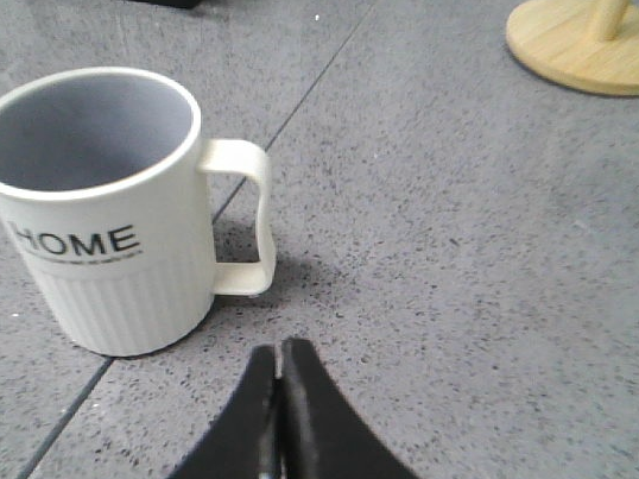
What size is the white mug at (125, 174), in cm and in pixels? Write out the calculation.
Real size ≈ 11.6 cm
Edges: (65, 72), (206, 313)
Size in the image = √((206 - 65)² + (313 - 72)²) = 279 px
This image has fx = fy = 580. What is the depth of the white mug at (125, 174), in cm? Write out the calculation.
Distance = focal length · real size / size in the image = 580 · 11.6 / 279 = 24.1 cm
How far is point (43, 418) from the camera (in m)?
0.237
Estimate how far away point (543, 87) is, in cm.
40.7
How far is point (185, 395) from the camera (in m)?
0.243
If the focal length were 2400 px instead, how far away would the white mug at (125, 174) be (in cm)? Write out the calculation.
Distance = focal length · real size / size in the image = 2400 · 11.6 / 279 = 99.8 cm
